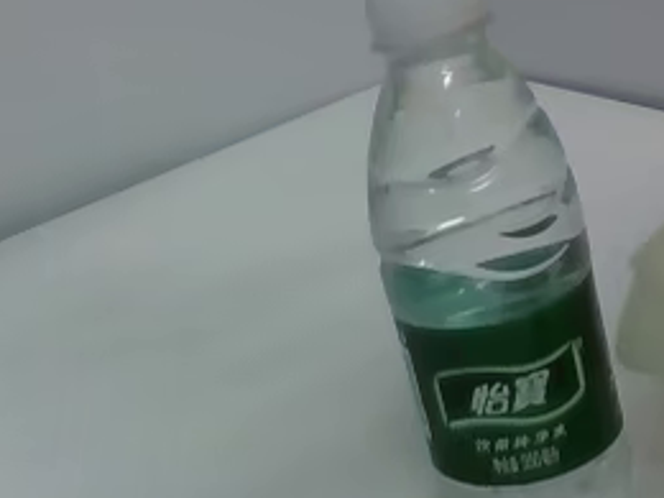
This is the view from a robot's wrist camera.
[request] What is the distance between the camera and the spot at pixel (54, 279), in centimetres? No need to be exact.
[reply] 81
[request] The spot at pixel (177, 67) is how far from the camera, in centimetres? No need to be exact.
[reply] 93
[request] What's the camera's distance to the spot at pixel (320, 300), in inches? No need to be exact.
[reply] 27
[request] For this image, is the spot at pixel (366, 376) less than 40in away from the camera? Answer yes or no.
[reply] Yes
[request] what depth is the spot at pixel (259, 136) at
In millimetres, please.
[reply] 949
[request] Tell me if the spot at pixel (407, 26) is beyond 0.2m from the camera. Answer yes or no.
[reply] Yes
